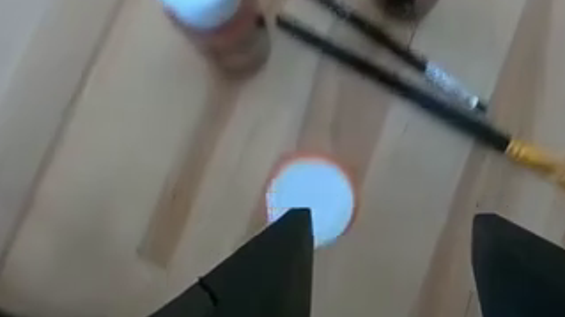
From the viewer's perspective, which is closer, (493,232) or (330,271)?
(493,232)

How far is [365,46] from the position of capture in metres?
0.28

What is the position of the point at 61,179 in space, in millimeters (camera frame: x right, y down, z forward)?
(-103, 10, 282)

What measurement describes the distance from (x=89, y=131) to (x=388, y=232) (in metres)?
0.15

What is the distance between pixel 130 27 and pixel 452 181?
173mm

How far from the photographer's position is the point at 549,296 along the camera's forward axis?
72mm

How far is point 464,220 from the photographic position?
0.28m

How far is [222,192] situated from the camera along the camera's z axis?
280mm

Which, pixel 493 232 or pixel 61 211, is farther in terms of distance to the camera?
pixel 61 211

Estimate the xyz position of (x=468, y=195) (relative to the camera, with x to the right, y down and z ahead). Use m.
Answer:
(0.092, 0.018, 0.276)

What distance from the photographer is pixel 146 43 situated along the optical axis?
282 millimetres

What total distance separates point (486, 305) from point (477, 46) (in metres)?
0.21

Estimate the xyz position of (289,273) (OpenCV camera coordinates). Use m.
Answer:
(0.001, 0.016, 0.082)

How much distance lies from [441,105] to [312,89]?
0.208 feet

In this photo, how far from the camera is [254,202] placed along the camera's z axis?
27.9cm

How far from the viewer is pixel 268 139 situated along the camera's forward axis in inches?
11.00

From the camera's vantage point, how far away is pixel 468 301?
27.5 cm

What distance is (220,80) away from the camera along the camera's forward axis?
0.919 feet

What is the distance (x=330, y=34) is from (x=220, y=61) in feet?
0.22

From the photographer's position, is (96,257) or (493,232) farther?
(96,257)

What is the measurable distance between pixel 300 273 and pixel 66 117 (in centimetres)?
22.3
